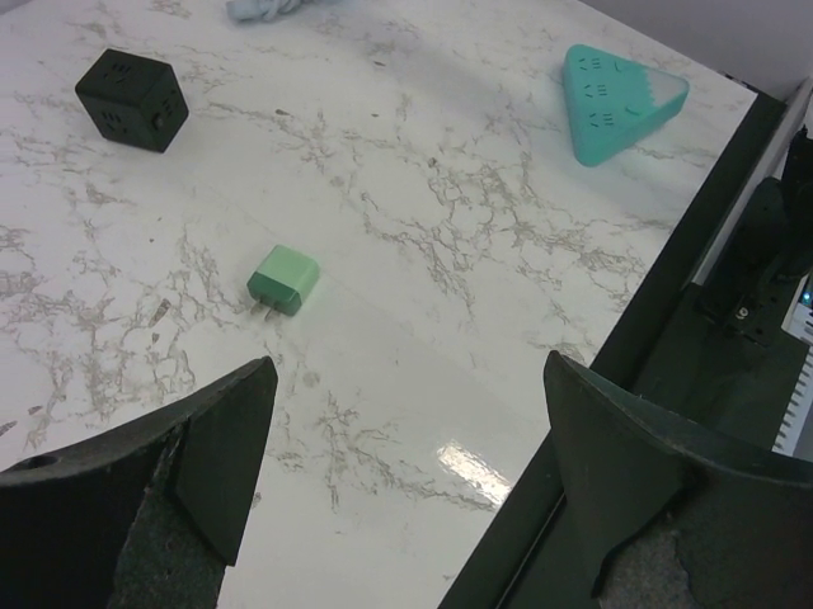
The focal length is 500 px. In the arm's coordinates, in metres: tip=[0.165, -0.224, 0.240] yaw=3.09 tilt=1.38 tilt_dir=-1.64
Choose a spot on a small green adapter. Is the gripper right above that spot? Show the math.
Small green adapter: at (281, 284)
Going straight down, the gripper lands at: (388, 488)
Gap right in the picture ≈ -0.087 m
Gap up in the picture ≈ 0.145 m
Picture right, in the arm's axes = (cos(yaw), sin(yaw)) = (cos(3.09), sin(3.09)) = (-0.999, 0.052)
Picture up, in the arm's axes = (-sin(yaw), cos(yaw)) = (-0.052, -0.999)
Move = gap right · picture right + gap up · picture up = -0.087 · (-0.999, 0.052) + 0.145 · (-0.052, -0.999) = (0.079, -0.149) m
Target = tip + move = (0.165, -0.224) + (0.079, -0.149) = (0.244, -0.373) m
Distance to move = √(0.079² + (-0.149)²) = 0.169 m
Lined up (within 0.02 m)? 0.169 ≥ 0.02, so no
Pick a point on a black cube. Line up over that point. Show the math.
Black cube: at (131, 95)
Going straight down, the gripper lands at: (388, 488)
Gap right in the picture ≈ -0.226 m
Gap up in the picture ≈ 0.303 m
Picture right, in the arm's axes = (cos(yaw), sin(yaw)) = (cos(3.09), sin(3.09)) = (-0.999, 0.052)
Picture up, in the arm's axes = (-sin(yaw), cos(yaw)) = (-0.052, -0.999)
Move = gap right · picture right + gap up · picture up = -0.226 · (-0.999, 0.052) + 0.303 · (-0.052, -0.999) = (0.210, -0.314) m
Target = tip + move = (0.165, -0.224) + (0.210, -0.314) = (0.375, -0.538) m
Distance to move = √(0.210² + (-0.314)²) = 0.378 m
Already lined up (within 0.02 m)? 0.378 ≥ 0.02, so no
